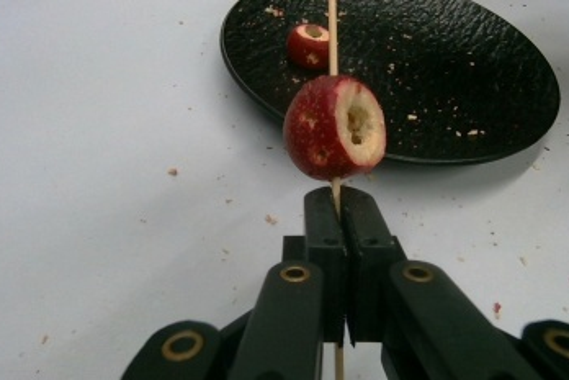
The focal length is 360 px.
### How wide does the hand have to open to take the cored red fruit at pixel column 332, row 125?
Maybe 2.5 centimetres.

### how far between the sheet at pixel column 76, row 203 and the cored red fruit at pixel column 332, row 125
roughly 13.5 centimetres

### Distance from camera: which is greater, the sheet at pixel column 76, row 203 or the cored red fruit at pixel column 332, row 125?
My answer is the sheet.

